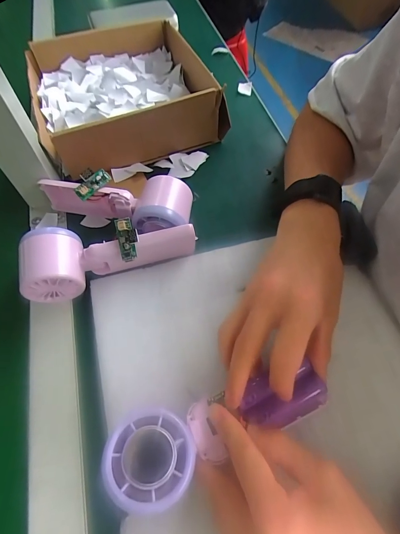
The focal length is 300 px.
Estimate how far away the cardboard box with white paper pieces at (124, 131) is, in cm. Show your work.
Opposite edges: (37, 126), (223, 89)
Real size ≈ 26.0 cm
Size in the image = √((223 − 37)² + (126 − 89)²) = 190 px
Distance = focal length × real size ÷ size in the image = 300 × 26.0 ÷ 190 = 41.1 cm
